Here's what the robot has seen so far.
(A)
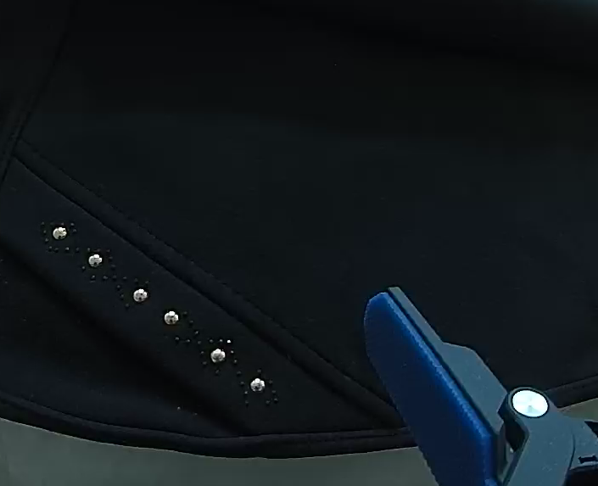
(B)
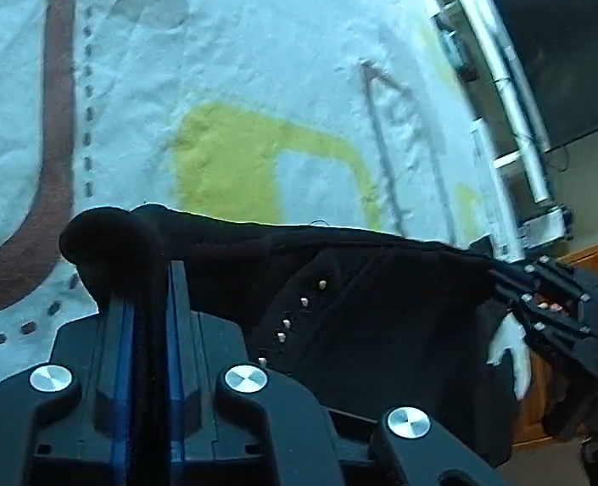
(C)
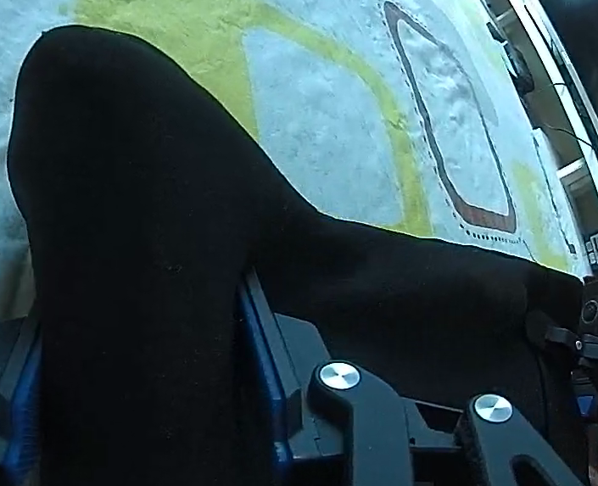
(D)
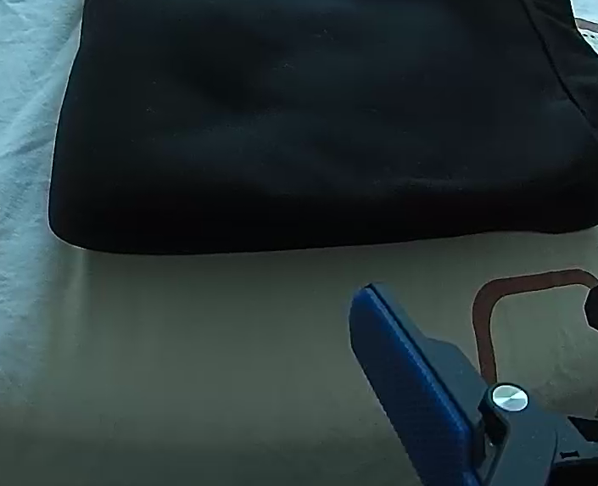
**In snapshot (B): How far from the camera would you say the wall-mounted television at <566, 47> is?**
1.79 m

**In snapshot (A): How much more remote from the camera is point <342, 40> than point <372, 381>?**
0.04 m

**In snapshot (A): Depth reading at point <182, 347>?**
0.15 m

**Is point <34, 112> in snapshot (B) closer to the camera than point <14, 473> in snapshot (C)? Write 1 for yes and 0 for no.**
0

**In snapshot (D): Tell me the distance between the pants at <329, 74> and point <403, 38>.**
0.05 m

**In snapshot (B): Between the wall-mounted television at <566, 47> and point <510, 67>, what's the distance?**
0.26 m

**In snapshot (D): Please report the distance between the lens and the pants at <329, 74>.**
0.21 m

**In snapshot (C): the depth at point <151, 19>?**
0.19 m

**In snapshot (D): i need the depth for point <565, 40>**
0.27 m

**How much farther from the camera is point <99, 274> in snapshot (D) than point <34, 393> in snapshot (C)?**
0.10 m

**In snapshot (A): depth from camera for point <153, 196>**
0.16 m

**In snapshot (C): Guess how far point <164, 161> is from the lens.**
0.10 m

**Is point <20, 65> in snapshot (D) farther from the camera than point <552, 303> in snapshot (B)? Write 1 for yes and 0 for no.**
0

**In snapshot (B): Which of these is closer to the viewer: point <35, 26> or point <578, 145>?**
Point <35, 26>

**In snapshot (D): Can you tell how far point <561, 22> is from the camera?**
0.28 m

